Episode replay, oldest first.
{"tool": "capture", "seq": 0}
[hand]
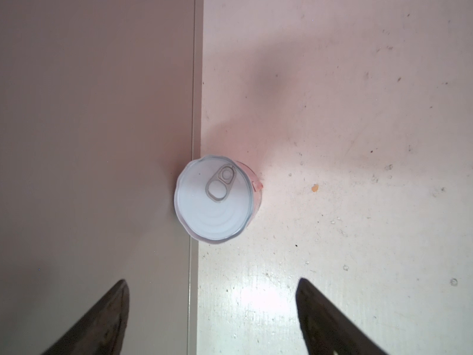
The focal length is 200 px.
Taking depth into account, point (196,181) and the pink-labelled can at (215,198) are 2 centimetres apart.
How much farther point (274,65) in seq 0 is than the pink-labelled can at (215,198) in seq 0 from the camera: 5 centimetres.
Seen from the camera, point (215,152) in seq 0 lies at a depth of 24 centimetres.
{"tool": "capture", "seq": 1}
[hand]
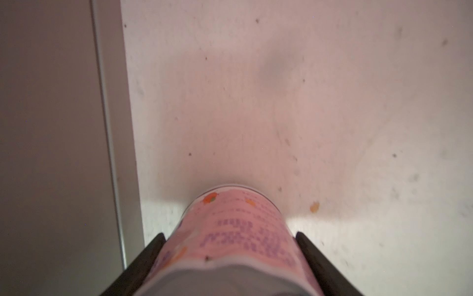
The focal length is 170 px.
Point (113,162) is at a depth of 10 centimetres.
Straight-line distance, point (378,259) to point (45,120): 21 centimetres.
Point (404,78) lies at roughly 10 centimetres from the camera.
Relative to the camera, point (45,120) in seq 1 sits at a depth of 7 centimetres.
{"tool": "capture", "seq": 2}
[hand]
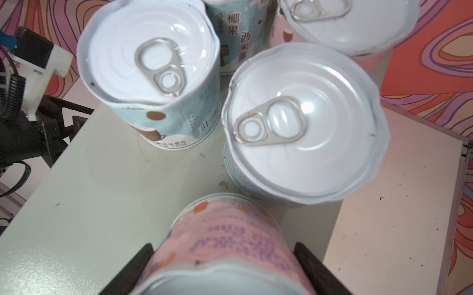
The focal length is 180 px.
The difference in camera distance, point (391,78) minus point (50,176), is 42 centimetres.
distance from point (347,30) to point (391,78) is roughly 59 centimetres
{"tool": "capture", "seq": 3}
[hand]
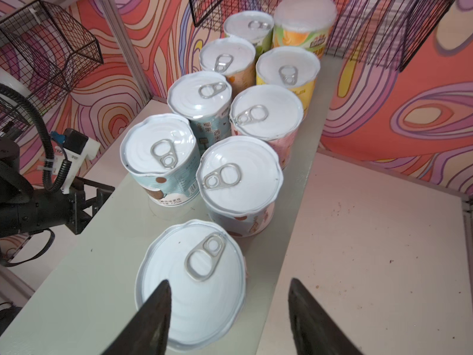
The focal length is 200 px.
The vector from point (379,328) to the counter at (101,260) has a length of 57 centimetres.
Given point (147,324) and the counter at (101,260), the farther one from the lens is the counter at (101,260).
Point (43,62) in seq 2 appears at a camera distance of 19 centimetres.
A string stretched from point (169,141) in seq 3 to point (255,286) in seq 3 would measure 15 centimetres.
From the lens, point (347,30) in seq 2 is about 10 centimetres away.
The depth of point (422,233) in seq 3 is 56 centimetres.
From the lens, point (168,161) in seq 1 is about 12 centimetres away.
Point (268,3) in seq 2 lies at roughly 12 centimetres from the camera.
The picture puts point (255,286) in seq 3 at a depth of 19 centimetres.
